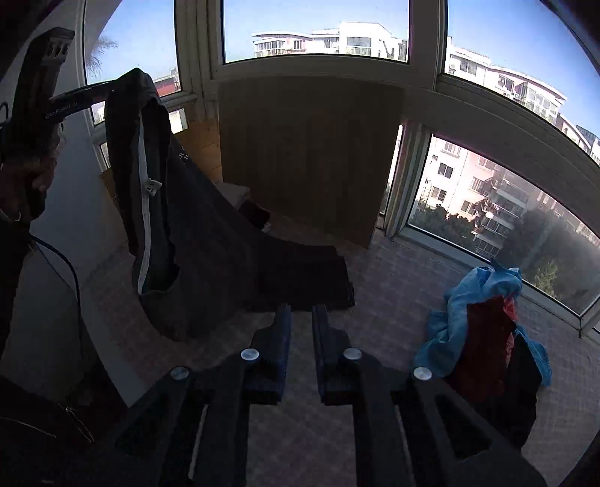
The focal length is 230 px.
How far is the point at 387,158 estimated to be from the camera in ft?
1.437

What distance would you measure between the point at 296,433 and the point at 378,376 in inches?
13.26

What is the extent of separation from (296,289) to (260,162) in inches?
15.20

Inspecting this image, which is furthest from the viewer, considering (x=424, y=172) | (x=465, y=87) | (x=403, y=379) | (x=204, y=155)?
(x=204, y=155)

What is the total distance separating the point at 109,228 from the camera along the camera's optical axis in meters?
0.554

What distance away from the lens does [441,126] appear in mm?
358

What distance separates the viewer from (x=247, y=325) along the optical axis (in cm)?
42.6

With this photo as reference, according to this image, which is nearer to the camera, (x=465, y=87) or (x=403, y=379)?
(x=403, y=379)

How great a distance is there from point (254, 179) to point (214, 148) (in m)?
0.232

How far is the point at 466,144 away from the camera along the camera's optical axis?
1.173ft

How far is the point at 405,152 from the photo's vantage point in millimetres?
453

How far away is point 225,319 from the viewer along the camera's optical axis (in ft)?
1.397

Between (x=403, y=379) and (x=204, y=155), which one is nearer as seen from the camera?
(x=403, y=379)

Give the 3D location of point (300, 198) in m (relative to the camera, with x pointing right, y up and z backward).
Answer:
(0.000, 0.123, -0.628)

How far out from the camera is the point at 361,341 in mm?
395

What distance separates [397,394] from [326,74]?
558 millimetres

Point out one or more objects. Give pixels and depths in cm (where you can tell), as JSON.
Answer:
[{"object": "dark grey sweatshirt", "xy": [195, 232]}, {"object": "wooden board", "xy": [308, 157], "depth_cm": 54.5}, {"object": "cable", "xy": [76, 280]}]

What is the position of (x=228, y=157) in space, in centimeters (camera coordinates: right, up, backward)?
(-23.6, 28.8, -70.4)
